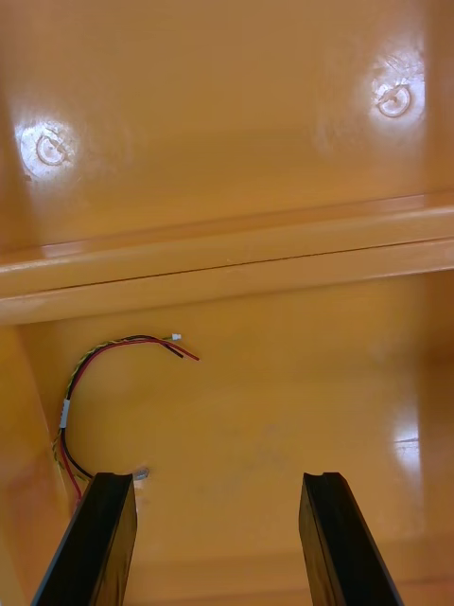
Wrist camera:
depth at pixel (x=377, y=343) ... 255mm
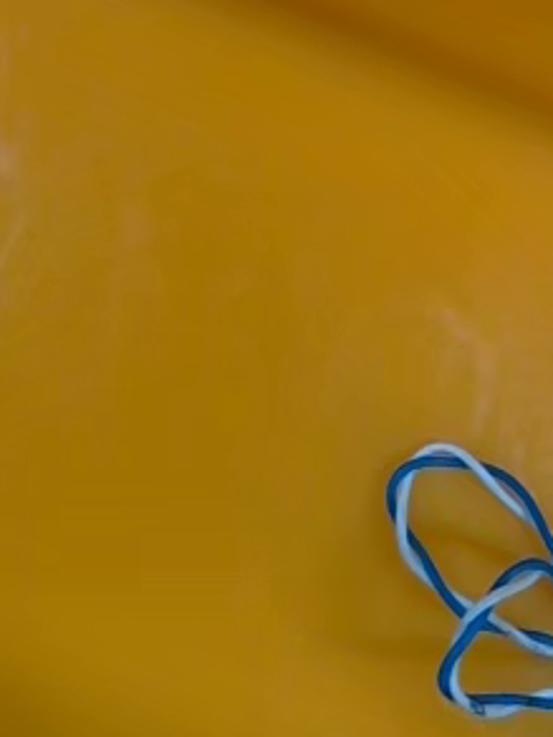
depth at pixel (x=69, y=87) ... 113mm
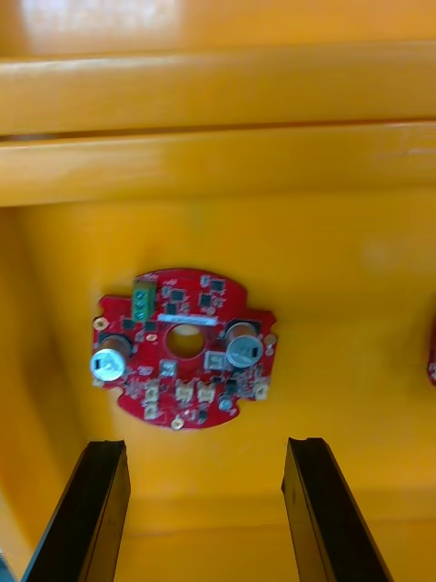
depth at pixel (x=135, y=67) ... 76mm
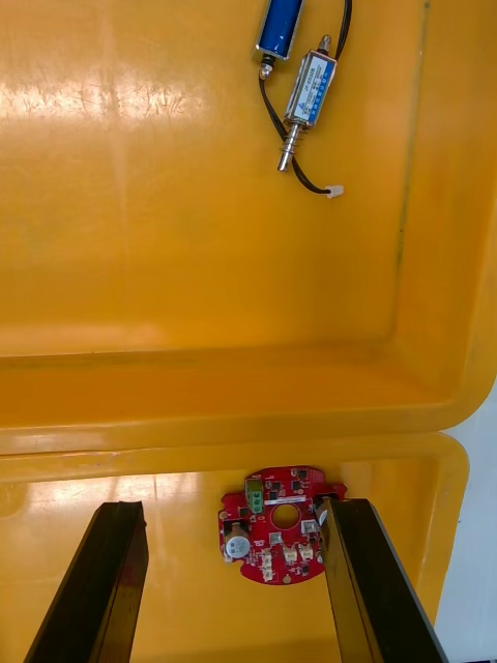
depth at pixel (x=68, y=161) ... 202mm
